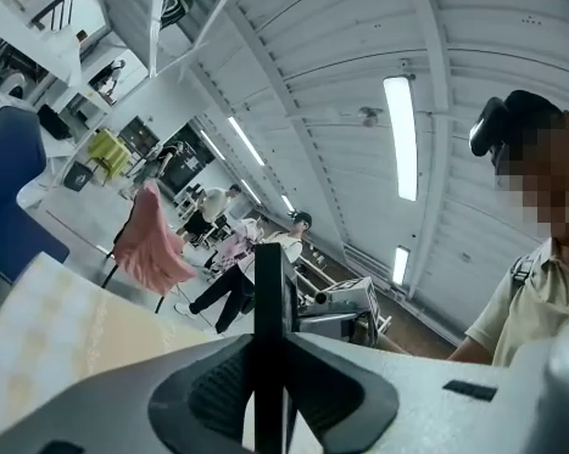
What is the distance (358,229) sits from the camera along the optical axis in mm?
3886

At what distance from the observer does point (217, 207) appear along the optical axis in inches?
121.00

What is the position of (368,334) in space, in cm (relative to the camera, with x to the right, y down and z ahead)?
(11.7, 14.3, 21.6)

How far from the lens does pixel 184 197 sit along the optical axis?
4.638 metres

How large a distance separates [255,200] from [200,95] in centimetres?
322.3

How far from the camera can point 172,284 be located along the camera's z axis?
127.4cm

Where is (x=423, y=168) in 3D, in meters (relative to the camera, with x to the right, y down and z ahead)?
(1.527, -0.667, 1.769)

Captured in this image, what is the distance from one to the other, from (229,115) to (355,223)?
3.686m

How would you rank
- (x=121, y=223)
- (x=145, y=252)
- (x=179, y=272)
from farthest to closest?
(x=121, y=223)
(x=179, y=272)
(x=145, y=252)

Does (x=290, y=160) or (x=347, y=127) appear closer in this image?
(x=347, y=127)

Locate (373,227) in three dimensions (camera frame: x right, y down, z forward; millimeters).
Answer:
(1702, -20, 3385)

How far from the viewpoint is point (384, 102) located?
1.579 metres

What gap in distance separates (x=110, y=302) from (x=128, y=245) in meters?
1.034

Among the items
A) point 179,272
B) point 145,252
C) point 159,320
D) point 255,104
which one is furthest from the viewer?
point 255,104

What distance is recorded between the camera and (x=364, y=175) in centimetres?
262.1

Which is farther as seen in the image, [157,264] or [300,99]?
[300,99]

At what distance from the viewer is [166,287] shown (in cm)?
125.2

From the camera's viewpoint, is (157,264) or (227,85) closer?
(157,264)

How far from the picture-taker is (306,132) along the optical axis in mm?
2748

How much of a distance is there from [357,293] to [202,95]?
569.2 centimetres

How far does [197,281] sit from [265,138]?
10.580 ft

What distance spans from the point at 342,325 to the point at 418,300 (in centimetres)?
470.4

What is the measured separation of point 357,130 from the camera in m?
2.116
